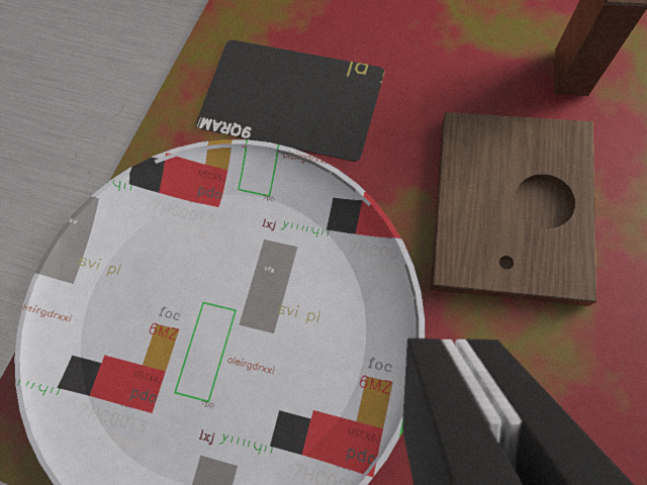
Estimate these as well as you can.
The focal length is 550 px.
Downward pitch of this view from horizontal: 72°
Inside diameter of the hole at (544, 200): 26 millimeters
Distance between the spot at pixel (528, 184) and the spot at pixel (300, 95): 118 millimeters
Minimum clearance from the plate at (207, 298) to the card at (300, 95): 13 millimeters
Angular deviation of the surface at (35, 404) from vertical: 59°
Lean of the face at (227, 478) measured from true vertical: 90°
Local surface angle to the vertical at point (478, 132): 90°
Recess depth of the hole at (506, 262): 4 millimeters
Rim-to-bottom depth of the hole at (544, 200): 6 millimeters
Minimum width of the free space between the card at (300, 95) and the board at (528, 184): 34 millimeters
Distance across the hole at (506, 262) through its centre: 6 millimeters
